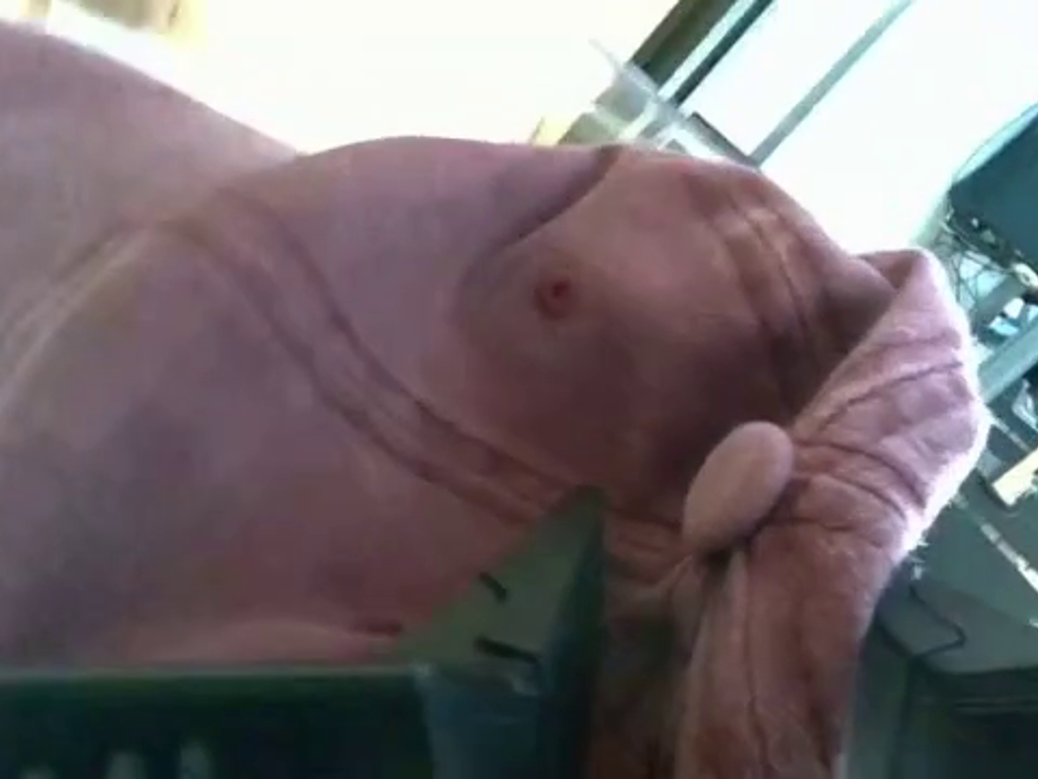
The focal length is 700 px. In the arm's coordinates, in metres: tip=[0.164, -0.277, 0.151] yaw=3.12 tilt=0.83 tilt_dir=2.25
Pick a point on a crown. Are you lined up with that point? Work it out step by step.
Crown: at (347, 371)
Going straight down, the gripper lands at: (306, 50)
Error right in the picture: about -0.032 m (measured parallel to the ground, though from here the point appears right of the landing spot)
Error up in the picture: about 0.015 m (measured parallel to the ground, though from here the point appears below the landing spot)
Picture right, in the arm's axes = (cos(yaw), sin(yaw)) = (cos(3.12), sin(3.12)) = (-1.000, 0.022)
Picture up, in the arm's axes = (-sin(yaw), cos(yaw)) = (-0.022, -1.000)
Move = error right * picture right + error up * picture up = -0.032 * (-1.000, 0.022) + 0.015 * (-0.022, -1.000) = (0.032, -0.016) m
New position = tip + move = (0.164, -0.277) + (0.032, -0.016) = (0.196, -0.293) m
Distance to move = sqrt(0.032^2 + (-0.016)^2) = 0.036 m
Lined up (within 0.02 m)? 0.036 >= 0.02, so no
